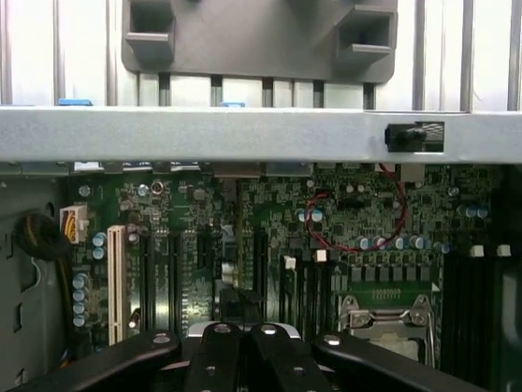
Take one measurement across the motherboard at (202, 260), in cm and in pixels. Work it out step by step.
Actual span ≈ 27.3 cm
Edges: (72, 258), (443, 265)
Apparent span = √((443 - 72)² + (265 - 258)²) = 371 px
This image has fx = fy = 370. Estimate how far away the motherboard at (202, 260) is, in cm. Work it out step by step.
Distance from the camera = focal length · actual span / apparent span = 370 · 27.3 / 371 = 27.2 cm
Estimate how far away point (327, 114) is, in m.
0.12
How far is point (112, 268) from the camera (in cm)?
25.3
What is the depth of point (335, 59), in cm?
27.6
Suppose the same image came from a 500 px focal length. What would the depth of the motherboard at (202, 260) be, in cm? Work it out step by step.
Distance from the camera = focal length · actual span / apparent span = 500 · 27.3 / 371 = 36.8 cm
